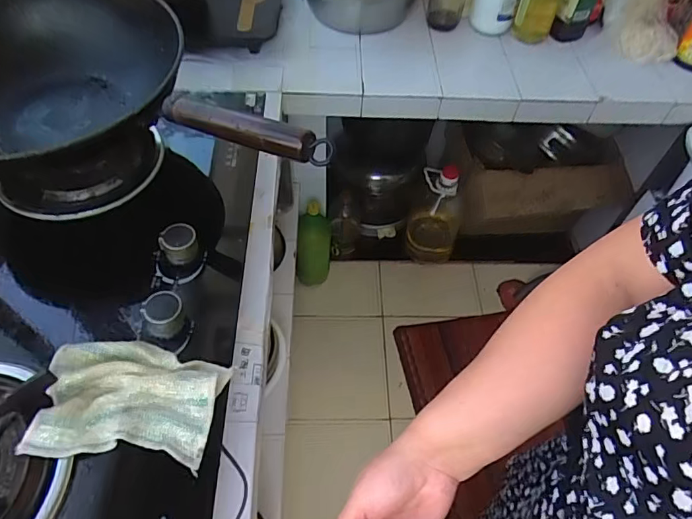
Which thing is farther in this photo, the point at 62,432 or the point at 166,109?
the point at 166,109

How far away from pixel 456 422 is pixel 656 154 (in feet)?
3.847

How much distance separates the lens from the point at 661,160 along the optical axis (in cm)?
124.3

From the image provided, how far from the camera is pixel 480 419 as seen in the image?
381 mm

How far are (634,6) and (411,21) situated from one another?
1.414ft

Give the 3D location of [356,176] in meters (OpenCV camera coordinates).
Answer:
(0.031, -0.238, 1.408)

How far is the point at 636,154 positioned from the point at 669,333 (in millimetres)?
1166

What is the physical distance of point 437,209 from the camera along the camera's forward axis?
1.374m

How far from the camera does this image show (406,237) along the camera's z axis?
1.568m

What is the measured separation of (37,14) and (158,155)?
234 millimetres

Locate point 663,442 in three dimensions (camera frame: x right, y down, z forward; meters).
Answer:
(0.159, 0.091, 0.245)

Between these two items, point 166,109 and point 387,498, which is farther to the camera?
point 166,109

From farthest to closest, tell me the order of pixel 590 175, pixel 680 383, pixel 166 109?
pixel 590 175 > pixel 166 109 > pixel 680 383

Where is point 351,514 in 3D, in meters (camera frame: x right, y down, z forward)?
(0.004, 0.200, 0.384)

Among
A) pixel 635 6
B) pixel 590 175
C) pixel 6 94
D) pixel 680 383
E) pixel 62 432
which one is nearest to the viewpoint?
pixel 680 383

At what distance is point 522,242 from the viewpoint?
5.181ft

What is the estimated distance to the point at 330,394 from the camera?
1.324 meters

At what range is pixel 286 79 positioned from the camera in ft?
3.524

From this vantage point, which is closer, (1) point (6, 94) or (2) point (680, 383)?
(2) point (680, 383)

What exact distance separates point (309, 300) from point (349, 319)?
13.7 cm

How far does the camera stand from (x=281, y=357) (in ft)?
3.038

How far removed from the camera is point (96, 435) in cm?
44.7

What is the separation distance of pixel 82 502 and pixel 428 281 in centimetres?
122.4
